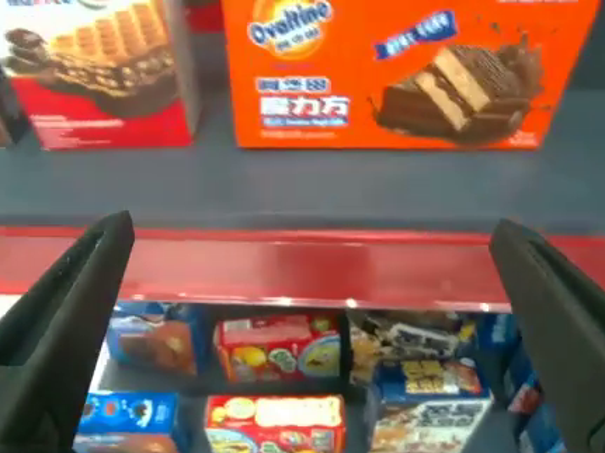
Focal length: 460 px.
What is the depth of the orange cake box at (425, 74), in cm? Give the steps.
True span ≈ 17.3 cm
Edges: (230, 74), (569, 74)
Span in pixels = 569 − 230 = 339 px
Distance from the camera = focal length × true span / span in pixels = 460 × 17.3 / 339 = 23.5 cm
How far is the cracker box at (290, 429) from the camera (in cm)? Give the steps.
True span ≈ 15.2 cm
Edges: (205, 429), (344, 429)
Span in pixels = 344 − 205 = 139 px
Distance from the camera = focal length × true span / span in pixels = 460 × 15.2 / 139 = 50.3 cm
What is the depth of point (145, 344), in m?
0.61
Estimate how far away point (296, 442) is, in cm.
51.4
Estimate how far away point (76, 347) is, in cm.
9.1
